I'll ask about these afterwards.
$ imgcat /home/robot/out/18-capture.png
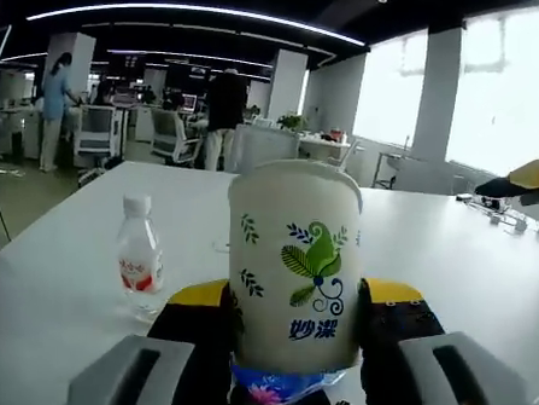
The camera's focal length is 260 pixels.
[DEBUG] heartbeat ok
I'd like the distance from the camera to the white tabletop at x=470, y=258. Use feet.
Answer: 1.8 feet.
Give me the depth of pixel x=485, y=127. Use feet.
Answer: 5.8 feet.
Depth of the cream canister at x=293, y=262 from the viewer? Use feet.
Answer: 0.3 feet.
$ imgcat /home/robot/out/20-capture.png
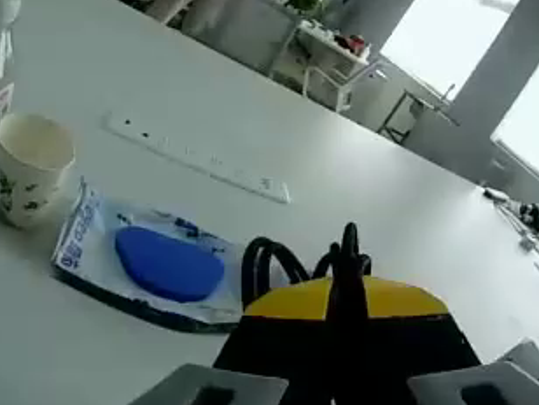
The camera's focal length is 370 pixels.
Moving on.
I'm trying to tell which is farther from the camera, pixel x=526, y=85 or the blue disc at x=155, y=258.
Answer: Pixel x=526, y=85.
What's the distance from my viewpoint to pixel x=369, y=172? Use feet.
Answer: 2.9 feet.
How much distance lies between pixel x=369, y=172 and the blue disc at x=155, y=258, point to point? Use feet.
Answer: 2.1 feet.
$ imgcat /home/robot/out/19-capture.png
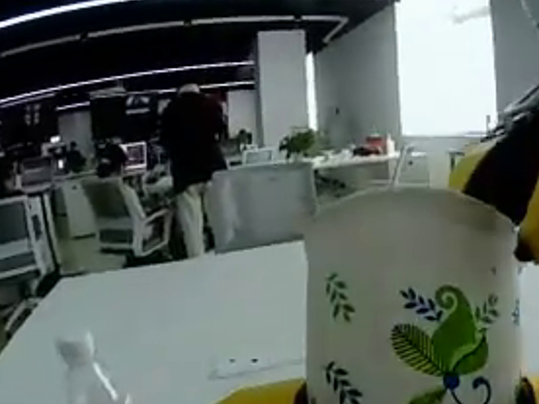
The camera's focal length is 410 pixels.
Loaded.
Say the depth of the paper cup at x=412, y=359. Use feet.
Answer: 0.3 feet.
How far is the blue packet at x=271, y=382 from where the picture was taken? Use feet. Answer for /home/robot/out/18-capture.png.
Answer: 0.7 feet.
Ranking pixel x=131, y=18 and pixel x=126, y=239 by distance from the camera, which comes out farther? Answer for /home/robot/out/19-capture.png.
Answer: Pixel x=131, y=18.
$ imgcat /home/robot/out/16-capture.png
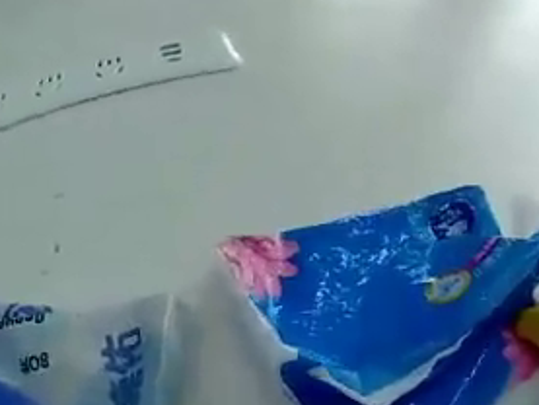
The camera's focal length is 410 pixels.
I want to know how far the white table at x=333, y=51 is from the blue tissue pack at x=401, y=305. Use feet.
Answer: 0.7 feet.
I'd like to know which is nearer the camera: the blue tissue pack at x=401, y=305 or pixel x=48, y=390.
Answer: Pixel x=48, y=390.
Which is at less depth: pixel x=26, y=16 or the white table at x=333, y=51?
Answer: The white table at x=333, y=51.
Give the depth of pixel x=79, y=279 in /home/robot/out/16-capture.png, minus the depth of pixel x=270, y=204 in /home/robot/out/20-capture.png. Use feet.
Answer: -1.3 feet.
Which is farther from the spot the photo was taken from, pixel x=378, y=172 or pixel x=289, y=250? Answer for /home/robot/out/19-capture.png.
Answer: Pixel x=378, y=172.
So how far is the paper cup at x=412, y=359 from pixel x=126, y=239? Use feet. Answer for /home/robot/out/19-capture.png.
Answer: 9.7 feet.
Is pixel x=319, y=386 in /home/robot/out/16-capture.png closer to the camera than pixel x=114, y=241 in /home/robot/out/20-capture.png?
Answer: Yes.
